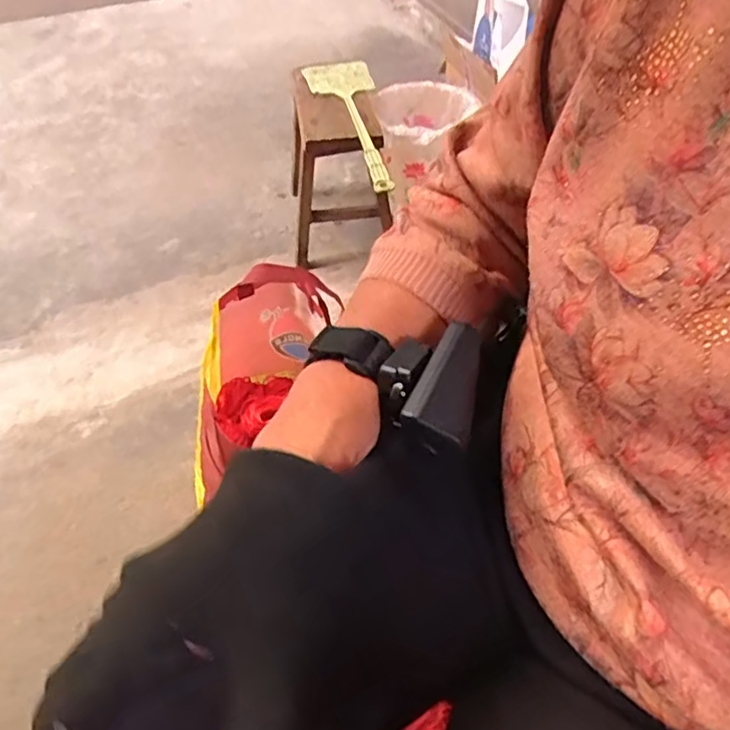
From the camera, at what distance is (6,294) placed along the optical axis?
1.284 meters

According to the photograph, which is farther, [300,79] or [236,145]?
[236,145]

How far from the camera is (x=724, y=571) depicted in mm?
242

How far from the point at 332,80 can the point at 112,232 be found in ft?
2.001

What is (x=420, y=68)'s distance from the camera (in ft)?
5.986

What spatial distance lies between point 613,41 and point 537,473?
190 mm

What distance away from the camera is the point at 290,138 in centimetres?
154.2

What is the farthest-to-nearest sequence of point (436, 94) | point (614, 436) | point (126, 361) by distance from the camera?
point (436, 94) → point (126, 361) → point (614, 436)

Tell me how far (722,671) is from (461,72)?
52.29 inches

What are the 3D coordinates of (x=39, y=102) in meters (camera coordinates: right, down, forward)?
(-0.862, -0.697, 1.668)

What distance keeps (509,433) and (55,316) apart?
3.727ft

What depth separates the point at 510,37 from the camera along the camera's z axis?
1.154m

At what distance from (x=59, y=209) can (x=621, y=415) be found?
1481 millimetres

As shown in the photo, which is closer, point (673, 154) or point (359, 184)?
point (673, 154)

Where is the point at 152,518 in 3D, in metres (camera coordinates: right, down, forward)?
(-0.303, 0.219, 0.897)

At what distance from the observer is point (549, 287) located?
0.264 metres

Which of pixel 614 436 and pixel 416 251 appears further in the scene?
pixel 416 251

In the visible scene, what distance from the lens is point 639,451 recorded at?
0.252 m

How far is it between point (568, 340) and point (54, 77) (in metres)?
1.845

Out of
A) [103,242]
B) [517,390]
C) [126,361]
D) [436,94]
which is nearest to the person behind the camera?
[517,390]

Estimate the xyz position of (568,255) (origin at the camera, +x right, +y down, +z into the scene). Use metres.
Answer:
(0.084, -0.045, 0.258)

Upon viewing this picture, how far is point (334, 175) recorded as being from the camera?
1.437 metres

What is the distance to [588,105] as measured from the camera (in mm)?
246
